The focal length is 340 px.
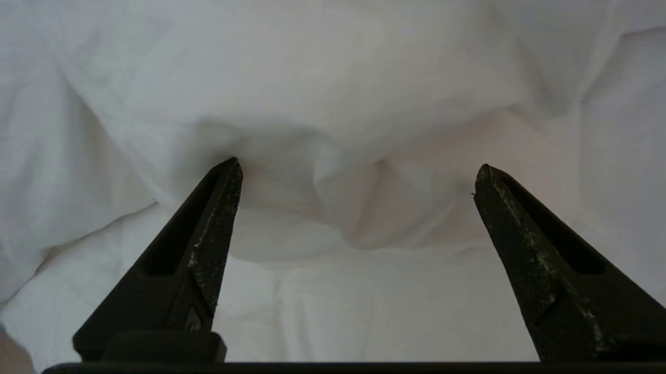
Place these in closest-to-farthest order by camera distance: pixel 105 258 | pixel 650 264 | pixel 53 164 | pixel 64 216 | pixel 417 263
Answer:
pixel 650 264
pixel 417 263
pixel 53 164
pixel 64 216
pixel 105 258

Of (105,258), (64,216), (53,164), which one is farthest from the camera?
(105,258)

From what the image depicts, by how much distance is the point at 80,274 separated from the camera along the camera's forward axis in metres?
0.410

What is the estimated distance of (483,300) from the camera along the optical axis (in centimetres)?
21.4

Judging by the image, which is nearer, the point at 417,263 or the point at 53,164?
the point at 417,263

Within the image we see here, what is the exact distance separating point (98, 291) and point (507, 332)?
0.421 m

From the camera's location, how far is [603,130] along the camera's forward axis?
20.6cm

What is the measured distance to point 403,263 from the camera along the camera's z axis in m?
0.250

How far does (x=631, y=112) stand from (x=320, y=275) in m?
0.238

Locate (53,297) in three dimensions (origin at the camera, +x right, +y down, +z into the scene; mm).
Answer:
(-345, 136, 415)

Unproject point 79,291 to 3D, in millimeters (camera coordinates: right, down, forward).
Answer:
(-301, 123, 399)

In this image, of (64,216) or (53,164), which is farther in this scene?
(64,216)

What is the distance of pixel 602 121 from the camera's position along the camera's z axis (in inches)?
8.04

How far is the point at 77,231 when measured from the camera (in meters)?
0.364

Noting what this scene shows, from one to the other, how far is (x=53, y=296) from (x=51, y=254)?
54 mm

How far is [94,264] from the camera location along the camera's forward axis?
408 mm

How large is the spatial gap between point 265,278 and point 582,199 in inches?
9.84

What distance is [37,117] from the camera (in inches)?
10.70

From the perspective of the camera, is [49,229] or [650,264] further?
[49,229]

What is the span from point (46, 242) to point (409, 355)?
399 mm

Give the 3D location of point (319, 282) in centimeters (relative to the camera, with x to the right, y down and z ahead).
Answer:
(-1.2, 7.7, 27.6)

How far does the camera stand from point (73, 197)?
31.6 cm

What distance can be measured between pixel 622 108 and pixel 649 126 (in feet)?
0.061
